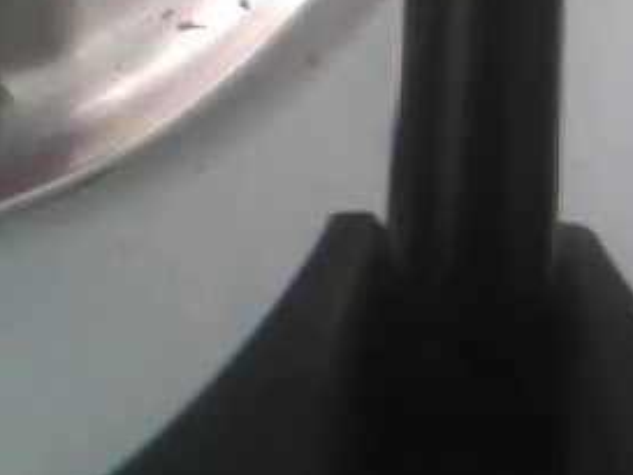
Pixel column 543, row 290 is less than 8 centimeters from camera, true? Nope.
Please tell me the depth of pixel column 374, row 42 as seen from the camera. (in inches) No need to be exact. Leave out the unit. 9
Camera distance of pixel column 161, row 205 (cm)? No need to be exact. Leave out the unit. 24
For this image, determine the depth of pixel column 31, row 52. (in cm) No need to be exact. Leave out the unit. 23
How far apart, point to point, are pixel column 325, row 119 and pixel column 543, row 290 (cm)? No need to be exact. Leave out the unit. 13
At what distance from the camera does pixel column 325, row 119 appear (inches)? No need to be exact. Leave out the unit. 9
